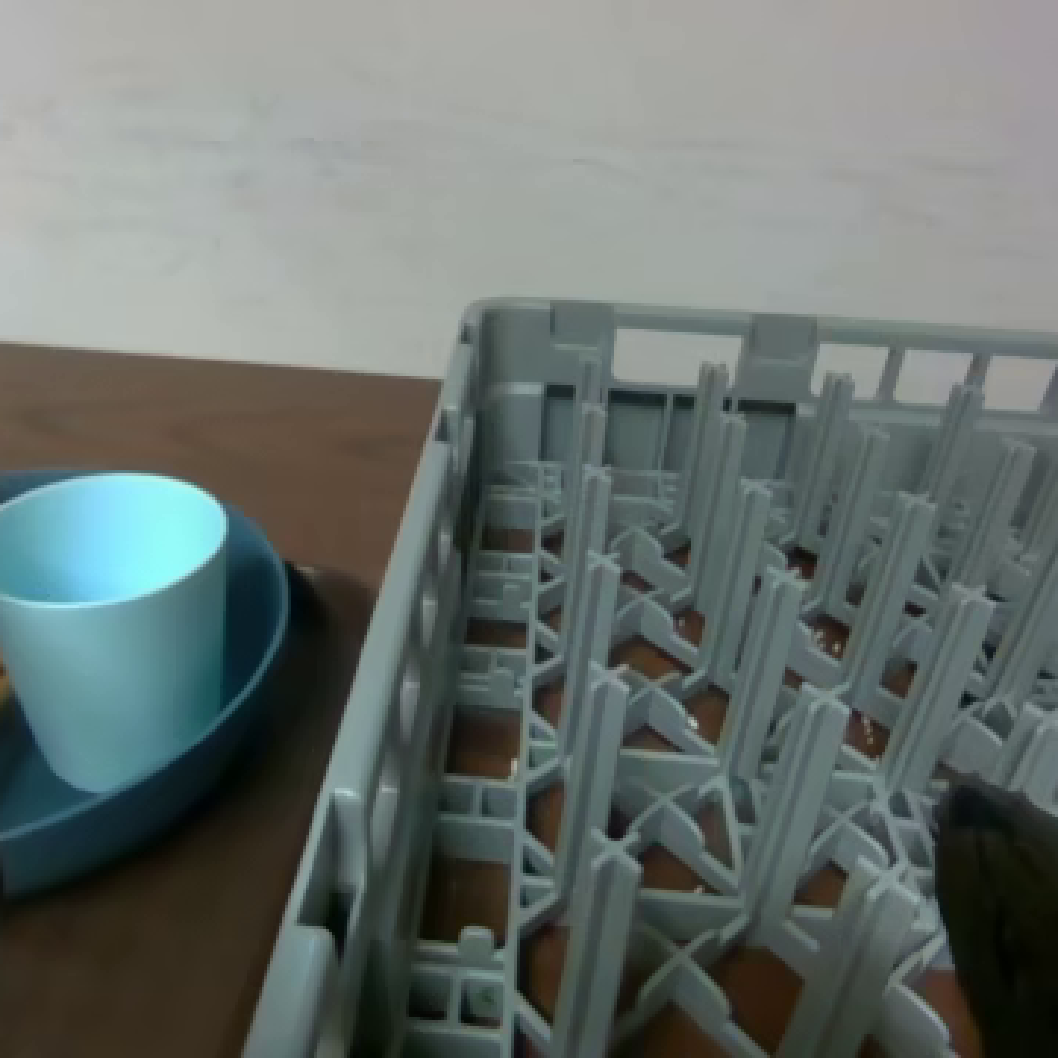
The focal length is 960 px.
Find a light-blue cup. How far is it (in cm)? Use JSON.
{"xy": [92, 559], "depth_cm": 31.4}
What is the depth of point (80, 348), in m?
0.64
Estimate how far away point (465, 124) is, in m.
0.54
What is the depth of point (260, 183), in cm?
57.0
